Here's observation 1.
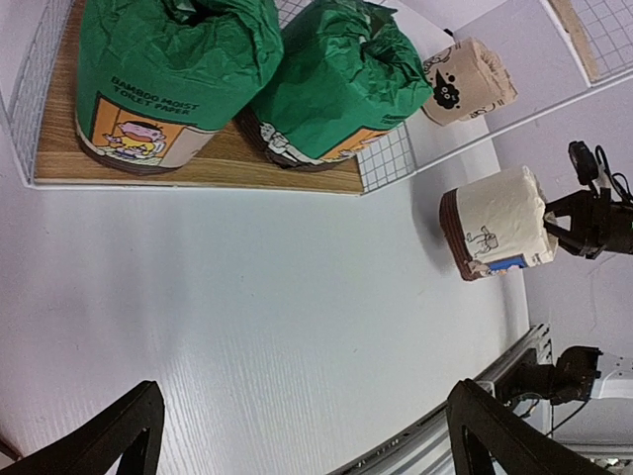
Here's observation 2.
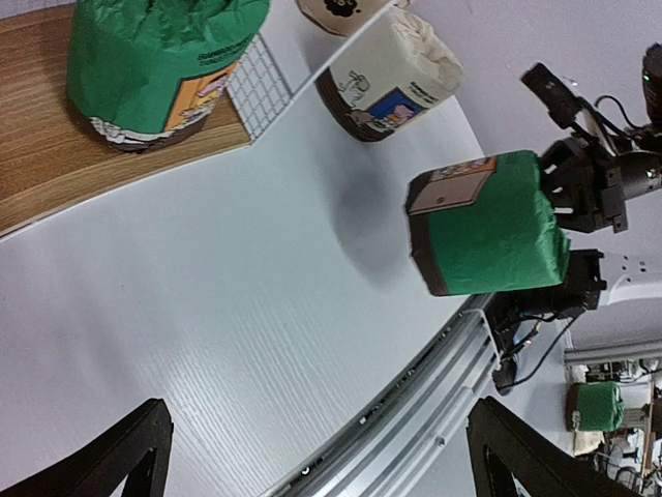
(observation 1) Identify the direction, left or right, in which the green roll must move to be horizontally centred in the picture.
Right
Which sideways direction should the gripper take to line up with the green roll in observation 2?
Right
